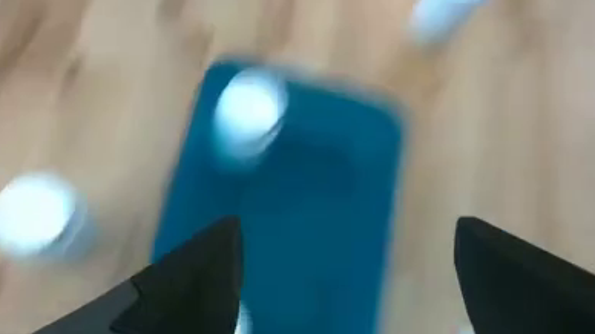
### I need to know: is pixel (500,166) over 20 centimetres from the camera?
Yes.

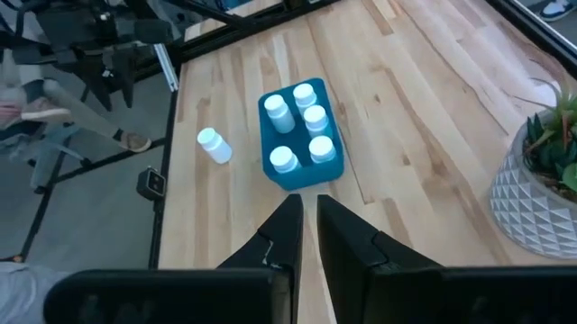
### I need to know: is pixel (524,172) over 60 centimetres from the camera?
No.

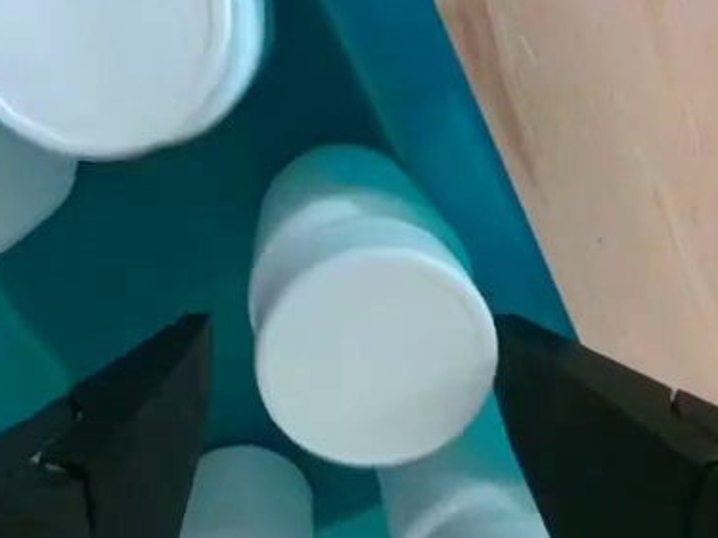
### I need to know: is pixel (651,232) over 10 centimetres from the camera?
Yes.

